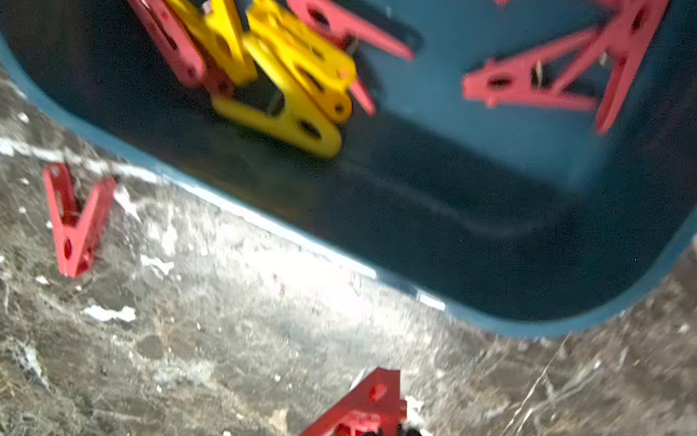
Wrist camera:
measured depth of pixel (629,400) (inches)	8.3
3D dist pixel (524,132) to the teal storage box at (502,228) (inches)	1.7
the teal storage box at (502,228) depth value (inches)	7.5
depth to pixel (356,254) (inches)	5.5
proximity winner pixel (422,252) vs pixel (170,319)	pixel (422,252)
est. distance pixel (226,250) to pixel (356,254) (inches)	4.3
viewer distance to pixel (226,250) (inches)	9.0
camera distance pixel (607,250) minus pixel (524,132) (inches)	-1.2
